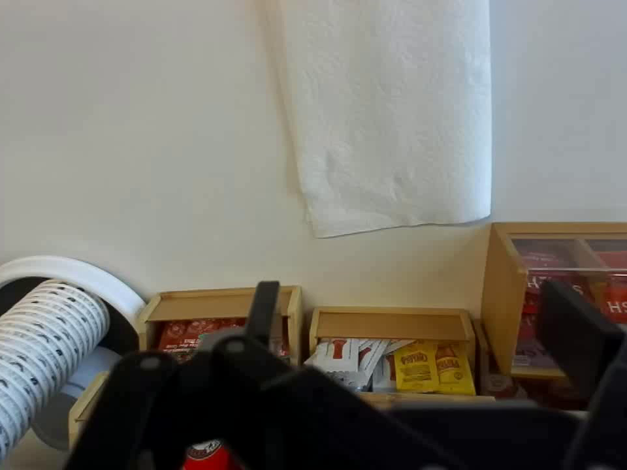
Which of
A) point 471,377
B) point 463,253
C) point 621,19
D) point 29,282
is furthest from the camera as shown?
point 29,282

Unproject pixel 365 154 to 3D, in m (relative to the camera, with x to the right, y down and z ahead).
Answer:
(0.048, -0.074, 0.442)

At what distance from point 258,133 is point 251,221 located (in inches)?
3.67

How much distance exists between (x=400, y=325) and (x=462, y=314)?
0.215ft

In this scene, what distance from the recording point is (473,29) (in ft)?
1.240

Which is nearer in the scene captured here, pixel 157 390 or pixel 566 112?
pixel 157 390

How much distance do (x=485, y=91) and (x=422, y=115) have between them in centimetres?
5.5

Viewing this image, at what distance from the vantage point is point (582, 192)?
0.439m

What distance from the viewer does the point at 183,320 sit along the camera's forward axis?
50.8 cm

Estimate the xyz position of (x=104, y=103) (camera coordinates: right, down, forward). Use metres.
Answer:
(-0.196, -0.124, 0.454)

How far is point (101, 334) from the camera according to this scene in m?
0.527

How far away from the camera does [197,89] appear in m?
0.438

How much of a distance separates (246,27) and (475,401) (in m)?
0.364

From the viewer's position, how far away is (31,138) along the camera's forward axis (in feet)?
1.572

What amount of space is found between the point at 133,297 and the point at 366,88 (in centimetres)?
33.2

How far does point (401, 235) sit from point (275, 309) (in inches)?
14.07

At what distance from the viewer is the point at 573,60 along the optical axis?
1.286 feet

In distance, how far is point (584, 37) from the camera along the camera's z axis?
384 mm

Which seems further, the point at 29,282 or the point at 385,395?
the point at 29,282

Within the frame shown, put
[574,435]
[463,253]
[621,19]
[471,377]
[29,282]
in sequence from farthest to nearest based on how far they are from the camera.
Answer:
[29,282], [463,253], [471,377], [621,19], [574,435]

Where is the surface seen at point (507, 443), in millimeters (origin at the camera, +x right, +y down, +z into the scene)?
(35, 38, 86)

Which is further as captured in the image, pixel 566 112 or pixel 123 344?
pixel 123 344

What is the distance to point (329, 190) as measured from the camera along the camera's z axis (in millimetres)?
465
